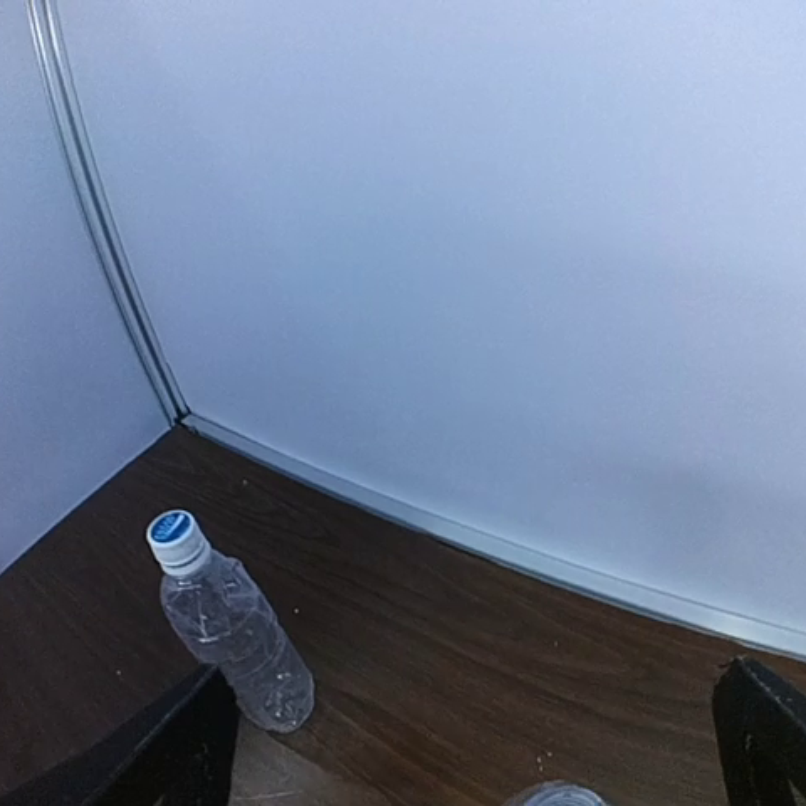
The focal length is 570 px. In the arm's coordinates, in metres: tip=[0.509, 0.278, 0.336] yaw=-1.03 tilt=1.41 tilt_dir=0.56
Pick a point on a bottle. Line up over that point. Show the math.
Bottle: pixel (215, 605)
Where the gripper would land: below the picture
Offset right in the picture ≈ -0.163 m
Offset up in the picture ≈ 0.132 m
Picture right, in the arm's axes = (cos(yaw), sin(yaw)) = (cos(-1.03), sin(-1.03)) = (0.515, -0.857)
Picture up, in the arm's axes = (-sin(yaw), cos(yaw)) = (0.857, 0.515)
Move = offset right * picture right + offset up * picture up = -0.163 * (0.515, -0.857) + 0.132 * (0.857, 0.515) = (0.029, 0.208) m
Goal = tip + move = (0.509, 0.278) + (0.029, 0.208) = (0.538, 0.486) m
Length of the move = sqrt(0.029^2 + 0.208^2) = 0.210 m
Lined up before the move (within 0.02 m)? 0.210 >= 0.02, so no
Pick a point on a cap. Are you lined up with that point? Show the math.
Cap: pixel (178, 541)
Where the gripper would land: below the picture
Offset right in the picture ≈ -0.169 m
Offset up in the picture ≈ 0.139 m
Picture right, in the arm's axes = (cos(yaw), sin(yaw)) = (cos(-1.03), sin(-1.03)) = (0.515, -0.857)
Picture up, in the arm's axes = (-sin(yaw), cos(yaw)) = (0.857, 0.515)
Move = offset right * picture right + offset up * picture up = -0.169 * (0.515, -0.857) + 0.139 * (0.857, 0.515) = (0.032, 0.216) m
Goal = tip + move = (0.509, 0.278) + (0.032, 0.216) = (0.541, 0.494) m
Length of the move = sqrt(0.032^2 + 0.216^2) = 0.218 m
Lined up (within 0.02 m)? 0.218 >= 0.02, so no
